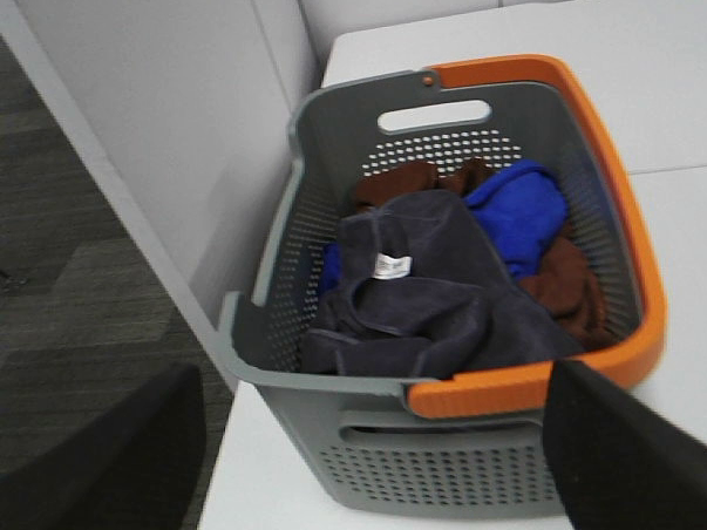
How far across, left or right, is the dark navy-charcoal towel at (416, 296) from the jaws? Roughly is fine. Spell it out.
right: thirty-eight millimetres
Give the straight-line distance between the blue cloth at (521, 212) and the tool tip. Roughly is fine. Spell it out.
four hundred forty-seven millimetres
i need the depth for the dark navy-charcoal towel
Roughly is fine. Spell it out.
four hundred fifty millimetres
